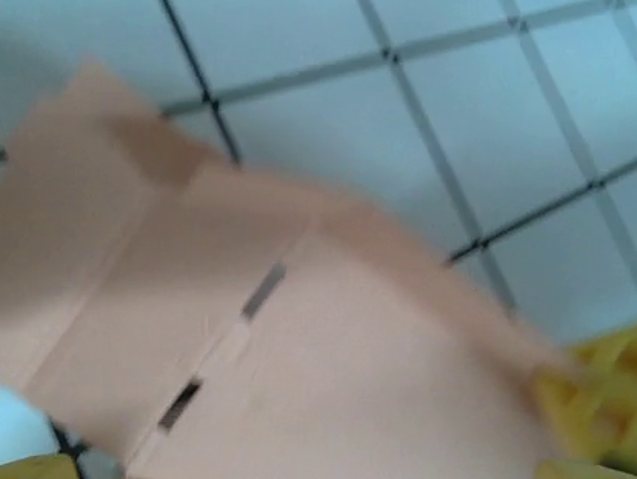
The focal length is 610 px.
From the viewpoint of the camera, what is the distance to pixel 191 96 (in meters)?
0.242

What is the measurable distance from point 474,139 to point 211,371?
0.183 metres

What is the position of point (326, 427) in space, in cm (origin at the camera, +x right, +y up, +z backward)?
(0.3, -6.8, -21.8)

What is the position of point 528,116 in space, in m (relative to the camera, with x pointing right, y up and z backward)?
(0.113, 0.066, -0.335)

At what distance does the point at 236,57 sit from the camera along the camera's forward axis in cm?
25.7

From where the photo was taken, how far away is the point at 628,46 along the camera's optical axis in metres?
0.399

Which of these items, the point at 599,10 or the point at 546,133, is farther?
the point at 599,10

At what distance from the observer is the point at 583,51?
1.228 ft

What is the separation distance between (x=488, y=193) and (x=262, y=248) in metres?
0.149

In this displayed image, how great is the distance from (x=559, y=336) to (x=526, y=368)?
0.351 feet

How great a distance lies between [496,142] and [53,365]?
0.235 metres

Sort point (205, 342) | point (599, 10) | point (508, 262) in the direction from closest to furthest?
point (205, 342), point (508, 262), point (599, 10)

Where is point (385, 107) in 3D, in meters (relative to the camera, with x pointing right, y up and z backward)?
(0.031, 0.062, -0.288)

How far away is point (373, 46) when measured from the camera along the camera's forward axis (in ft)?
0.968

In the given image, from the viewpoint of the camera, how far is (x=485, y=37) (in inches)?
13.18

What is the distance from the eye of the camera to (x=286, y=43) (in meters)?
0.272

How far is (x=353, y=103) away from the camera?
0.280 meters

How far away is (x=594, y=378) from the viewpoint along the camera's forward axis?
0.180 meters

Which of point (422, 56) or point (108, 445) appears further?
point (422, 56)

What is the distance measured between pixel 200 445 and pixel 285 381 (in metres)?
0.036

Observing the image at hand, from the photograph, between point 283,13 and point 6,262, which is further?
point 283,13

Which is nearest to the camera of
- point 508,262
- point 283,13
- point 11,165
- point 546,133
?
point 11,165

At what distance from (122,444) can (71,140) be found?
0.098m
